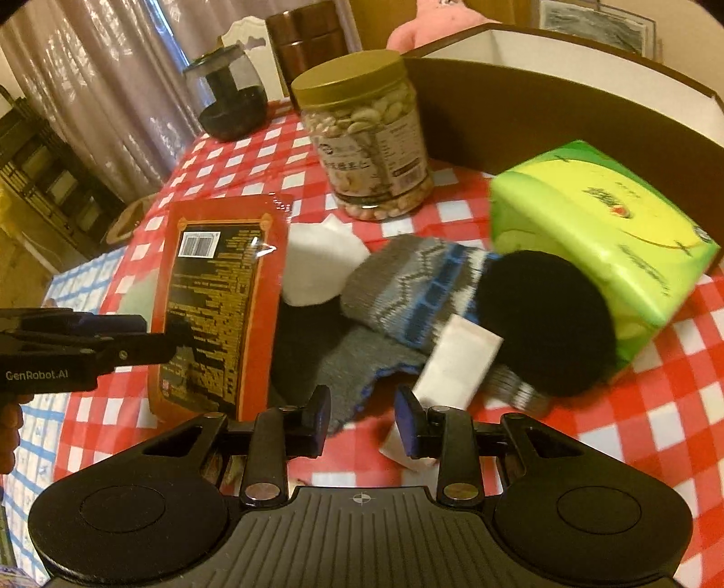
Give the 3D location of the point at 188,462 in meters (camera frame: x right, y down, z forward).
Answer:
(-0.041, 0.035, 0.067)

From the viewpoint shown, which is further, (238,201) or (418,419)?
(238,201)

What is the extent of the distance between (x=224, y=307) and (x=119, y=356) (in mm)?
70

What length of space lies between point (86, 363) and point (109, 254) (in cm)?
113.7

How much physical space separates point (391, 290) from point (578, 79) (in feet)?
1.407

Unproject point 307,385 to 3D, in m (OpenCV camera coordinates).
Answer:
(-0.034, 0.045, 0.206)

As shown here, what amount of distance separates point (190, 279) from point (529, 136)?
0.288m

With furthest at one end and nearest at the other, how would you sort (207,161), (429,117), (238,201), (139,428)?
(207,161), (429,117), (139,428), (238,201)

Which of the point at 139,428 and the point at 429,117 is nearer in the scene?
the point at 139,428

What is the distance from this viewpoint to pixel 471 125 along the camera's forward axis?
268mm

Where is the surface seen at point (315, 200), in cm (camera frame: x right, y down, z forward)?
(-4.9, -11.9, 34.4)

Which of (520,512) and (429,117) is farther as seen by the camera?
(429,117)

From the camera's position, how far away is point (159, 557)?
38 millimetres

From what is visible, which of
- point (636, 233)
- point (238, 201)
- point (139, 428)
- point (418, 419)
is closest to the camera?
point (418, 419)

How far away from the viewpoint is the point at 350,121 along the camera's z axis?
0.732 ft

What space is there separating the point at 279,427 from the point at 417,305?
0.406ft

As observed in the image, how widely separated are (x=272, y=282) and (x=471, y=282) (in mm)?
127

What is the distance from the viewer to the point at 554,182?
163 millimetres

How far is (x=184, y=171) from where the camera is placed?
1.574ft

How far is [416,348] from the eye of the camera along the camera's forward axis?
190 mm

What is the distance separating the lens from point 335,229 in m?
0.252

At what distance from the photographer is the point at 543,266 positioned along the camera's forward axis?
15.4 cm

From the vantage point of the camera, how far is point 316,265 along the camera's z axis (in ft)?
0.719
